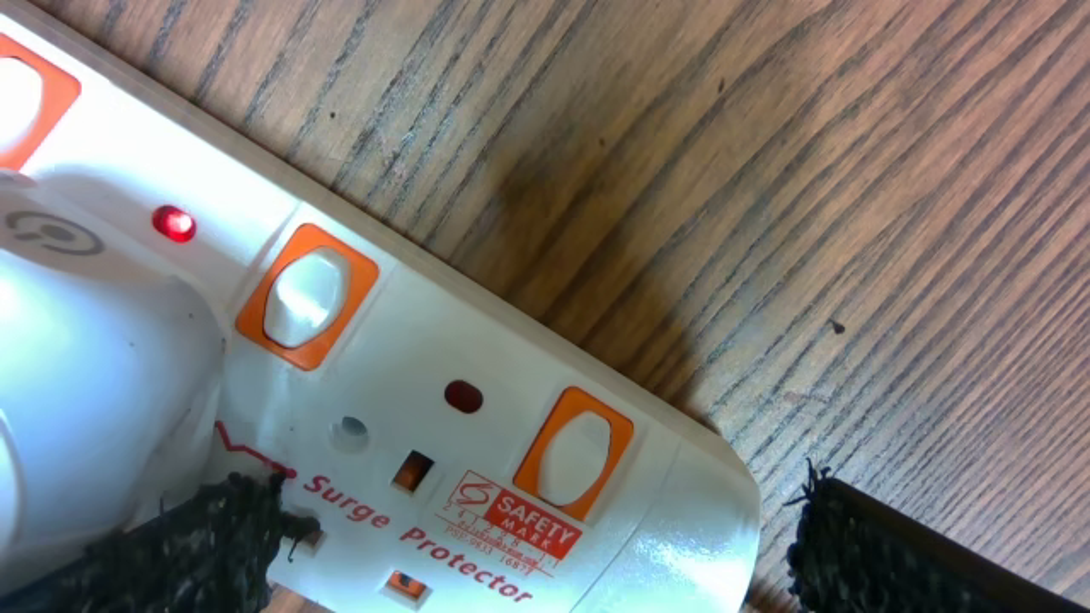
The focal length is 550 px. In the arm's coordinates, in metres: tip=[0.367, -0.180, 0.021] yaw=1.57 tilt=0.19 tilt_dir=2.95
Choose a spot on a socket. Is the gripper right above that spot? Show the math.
Socket: at (510, 409)
Where the gripper would land: (538, 485)
Error right in the picture ≈ -0.005 m
Error up in the picture ≈ 0.014 m
Picture right, in the arm's axes = (cos(yaw), sin(yaw)) = (cos(1.57), sin(1.57)) = (0.001, 1.000)
Picture up, in the arm's axes = (-sin(yaw), cos(yaw)) = (-1.000, 0.001)
Move = error right · picture right + error up · picture up = -0.005 · (0.001, 1.000) + 0.014 · (-1.000, 0.001) = (-0.014, -0.005) m
Goal = tip + move = (0.367, -0.180) + (-0.014, -0.005) = (0.353, -0.185) m
Distance to move = √((-0.014)² + (-0.005)²) = 0.015 m
Lined up (within 0.02 m)? 0.015 < 0.02, so yes
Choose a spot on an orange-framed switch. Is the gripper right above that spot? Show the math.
Orange-framed switch: at (307, 293)
Where the gripper would land: (538, 485)
Error right in the picture ≈ -0.039 m
Error up in the picture ≈ 0.035 m
Picture right, in the arm's axes = (cos(yaw), sin(yaw)) = (cos(1.57), sin(1.57)) = (0.001, 1.000)
Picture up, in the arm's axes = (-sin(yaw), cos(yaw)) = (-1.000, 0.001)
Move = error right · picture right + error up · picture up = -0.039 · (0.001, 1.000) + 0.035 · (-1.000, 0.001) = (-0.035, -0.039) m
Goal = tip + move = (0.367, -0.180) + (-0.035, -0.039) = (0.332, -0.219) m
Distance to move = √((-0.035)² + (-0.039)²) = 0.052 m
Lined up (within 0.02 m)? 0.052 ≥ 0.02, so no
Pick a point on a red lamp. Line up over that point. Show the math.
Red lamp: at (174, 222)
Where the gripper would land: (538, 485)
Error right in the picture ≈ -0.059 m
Error up in the picture ≈ 0.048 m
Picture right, in the arm's axes = (cos(yaw), sin(yaw)) = (cos(1.57), sin(1.57)) = (0.001, 1.000)
Picture up, in the arm's axes = (-sin(yaw), cos(yaw)) = (-1.000, 0.001)
Move = error right · picture right + error up · picture up = -0.059 · (0.001, 1.000) + 0.048 · (-1.000, 0.001) = (-0.048, -0.059) m
Goal = tip + move = (0.367, -0.180) + (-0.048, -0.059) = (0.319, -0.239) m
Distance to move = √((-0.048)² + (-0.059)²) = 0.076 m
Already lined up (within 0.02 m)? 0.076 ≥ 0.02, so no
